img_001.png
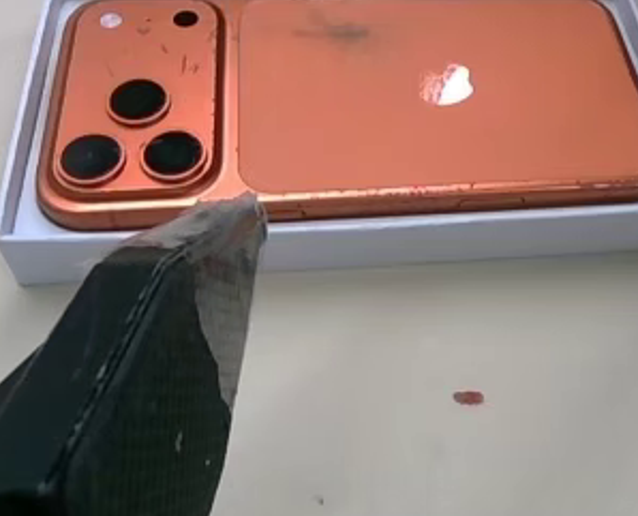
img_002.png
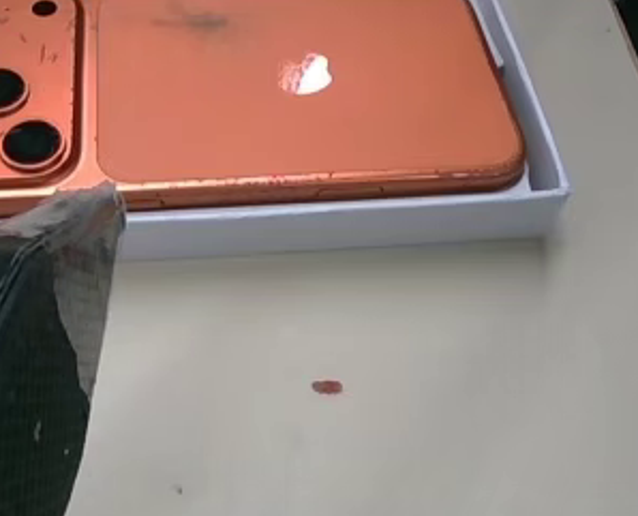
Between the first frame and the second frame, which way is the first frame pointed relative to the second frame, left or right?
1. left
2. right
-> 1
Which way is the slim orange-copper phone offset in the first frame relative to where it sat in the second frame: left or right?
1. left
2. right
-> 2
